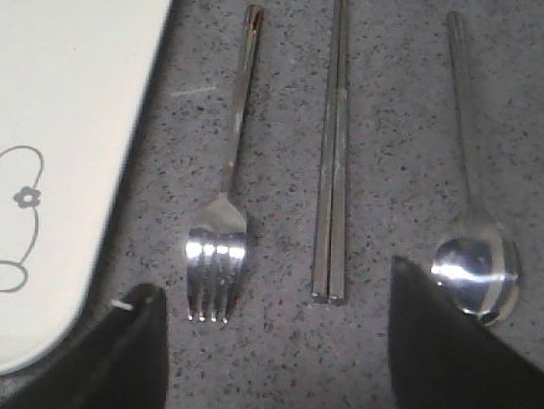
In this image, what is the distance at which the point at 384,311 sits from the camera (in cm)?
25.7

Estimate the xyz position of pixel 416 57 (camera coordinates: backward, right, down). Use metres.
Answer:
(-0.328, 0.079, -0.080)

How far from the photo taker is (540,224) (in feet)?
0.92

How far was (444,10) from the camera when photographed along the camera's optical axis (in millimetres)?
347

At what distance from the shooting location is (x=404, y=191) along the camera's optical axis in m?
0.29

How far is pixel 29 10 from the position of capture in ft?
1.09

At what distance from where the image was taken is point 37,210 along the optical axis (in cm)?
27.3

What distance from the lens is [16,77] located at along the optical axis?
0.31 m

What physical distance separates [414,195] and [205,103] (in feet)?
0.37

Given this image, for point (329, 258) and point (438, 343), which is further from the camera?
point (329, 258)

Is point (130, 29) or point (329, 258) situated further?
point (130, 29)

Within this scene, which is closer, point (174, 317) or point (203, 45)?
point (174, 317)

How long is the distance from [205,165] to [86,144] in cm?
5.8

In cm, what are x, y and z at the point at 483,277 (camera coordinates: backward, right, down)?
(-26.5, 9.0, 3.1)

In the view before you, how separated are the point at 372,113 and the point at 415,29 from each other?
68 millimetres

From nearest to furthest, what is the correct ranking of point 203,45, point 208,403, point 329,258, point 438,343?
point 438,343, point 208,403, point 329,258, point 203,45

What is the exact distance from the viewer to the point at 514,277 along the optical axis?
0.27 meters

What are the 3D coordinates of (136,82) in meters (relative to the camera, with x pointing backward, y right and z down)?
(-0.310, -0.070, -0.063)

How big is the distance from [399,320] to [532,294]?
17.9 cm

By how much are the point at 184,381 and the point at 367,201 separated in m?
0.11

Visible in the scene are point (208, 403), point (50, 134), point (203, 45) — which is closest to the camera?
point (208, 403)

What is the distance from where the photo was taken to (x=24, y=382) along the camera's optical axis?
23.8 cm

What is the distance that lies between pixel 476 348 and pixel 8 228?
0.759ft
